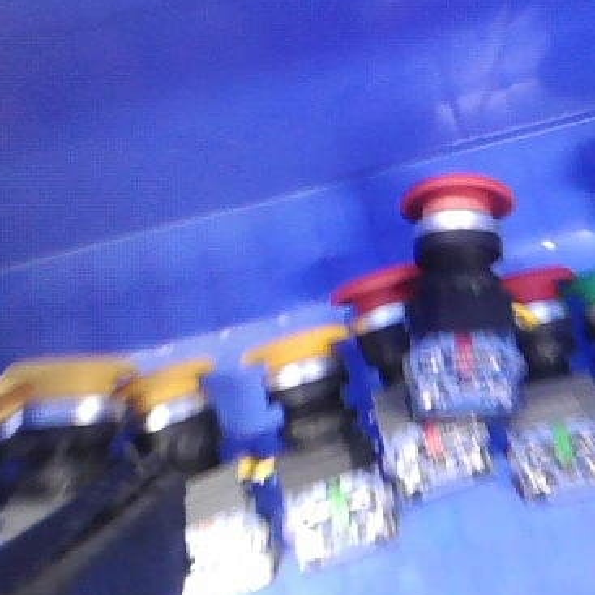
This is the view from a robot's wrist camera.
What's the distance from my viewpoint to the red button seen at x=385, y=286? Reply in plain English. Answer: It's roughly 0.267 m from the lens.
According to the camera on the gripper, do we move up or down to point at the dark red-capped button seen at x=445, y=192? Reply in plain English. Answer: The answer is up.
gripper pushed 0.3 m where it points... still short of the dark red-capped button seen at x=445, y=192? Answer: no
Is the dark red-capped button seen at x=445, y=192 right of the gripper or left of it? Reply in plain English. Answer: From what I can see, right.
